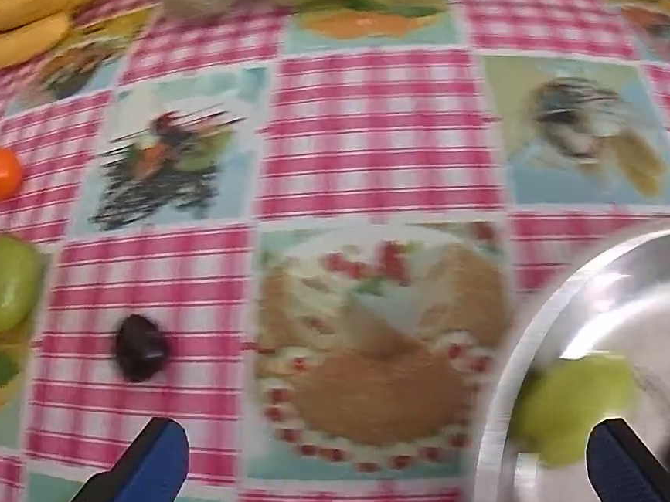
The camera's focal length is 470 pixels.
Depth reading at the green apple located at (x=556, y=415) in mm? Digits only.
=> 153
